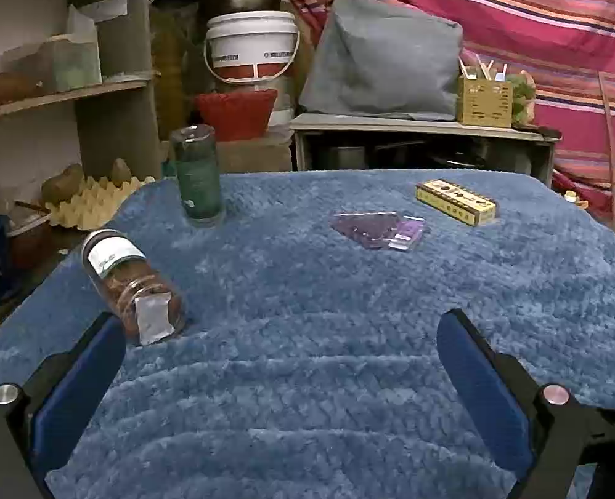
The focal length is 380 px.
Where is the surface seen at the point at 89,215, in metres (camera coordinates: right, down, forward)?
(-0.459, -0.063, 0.708)

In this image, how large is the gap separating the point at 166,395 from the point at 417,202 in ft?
1.42

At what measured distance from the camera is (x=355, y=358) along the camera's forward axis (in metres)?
0.26

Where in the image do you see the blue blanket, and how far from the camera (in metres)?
(310, 371), 0.251 metres

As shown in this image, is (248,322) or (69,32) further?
(69,32)

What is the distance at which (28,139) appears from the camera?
28.19 inches

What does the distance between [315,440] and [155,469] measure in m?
0.09

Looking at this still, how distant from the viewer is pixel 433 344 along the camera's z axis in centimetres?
27.0

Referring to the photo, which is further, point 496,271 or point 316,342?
point 496,271

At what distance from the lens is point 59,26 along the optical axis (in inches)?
27.74

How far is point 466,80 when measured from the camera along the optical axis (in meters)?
0.89

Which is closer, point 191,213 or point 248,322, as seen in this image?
point 248,322

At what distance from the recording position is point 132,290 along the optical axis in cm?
27.3

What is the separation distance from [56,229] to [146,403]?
0.67 m

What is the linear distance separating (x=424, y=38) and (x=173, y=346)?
3.247 ft

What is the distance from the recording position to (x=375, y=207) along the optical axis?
0.52 meters

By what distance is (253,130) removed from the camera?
959 millimetres

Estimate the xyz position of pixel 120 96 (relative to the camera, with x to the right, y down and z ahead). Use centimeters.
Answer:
(-47.8, -38.5, 83.5)
